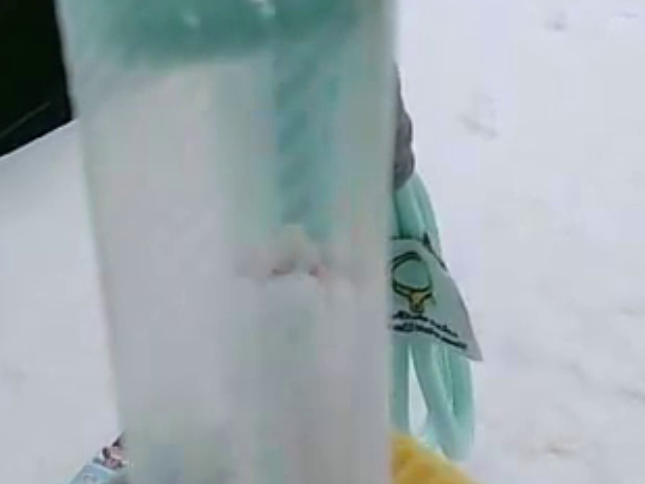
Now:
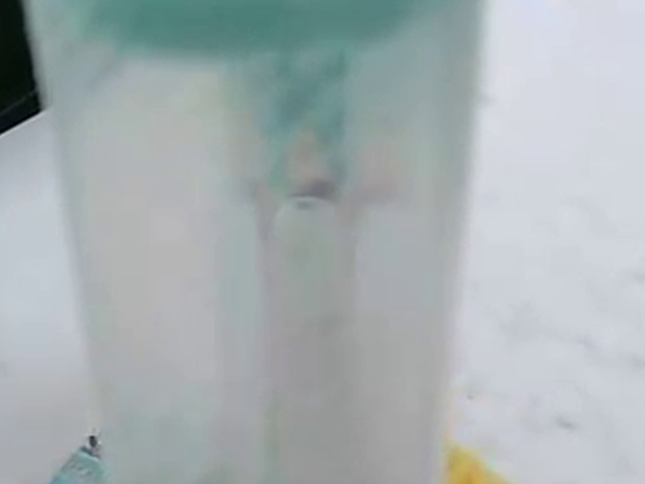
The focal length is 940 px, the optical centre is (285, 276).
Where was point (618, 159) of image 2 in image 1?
[613, 192]
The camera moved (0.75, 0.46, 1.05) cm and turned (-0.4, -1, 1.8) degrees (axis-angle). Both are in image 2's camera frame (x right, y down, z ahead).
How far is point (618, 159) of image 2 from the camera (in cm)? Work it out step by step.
In image 1: (613, 192)
Lens distortion: small
Without the rotation = (613, 192) rotated by (0.4, 1, -1.8) degrees = (629, 174)
Parallax in y = 174 - 159 = 15 px
Pixels from centre = 174 - 276 = -102 px
Depth = (focal length * move down - pixels from centre * move ahead) / parallax = (940 * 0.46 - (-102) * 1.05) / 15 = (432.4 - (-107.1)) / 15 = 539.5 / 15 = 36.0 cm
